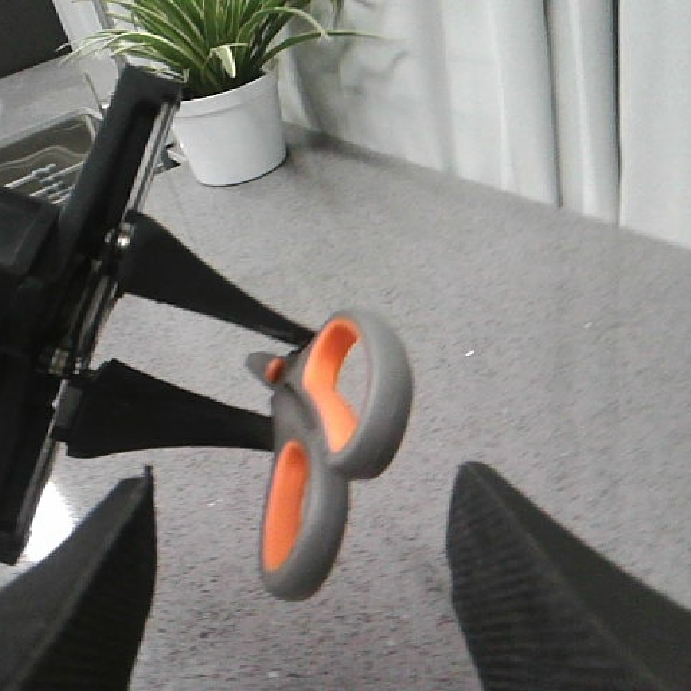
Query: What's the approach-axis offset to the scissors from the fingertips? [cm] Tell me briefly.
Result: About 5.3 cm.
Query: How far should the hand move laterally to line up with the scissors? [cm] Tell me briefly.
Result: Probably 0.7 cm right.
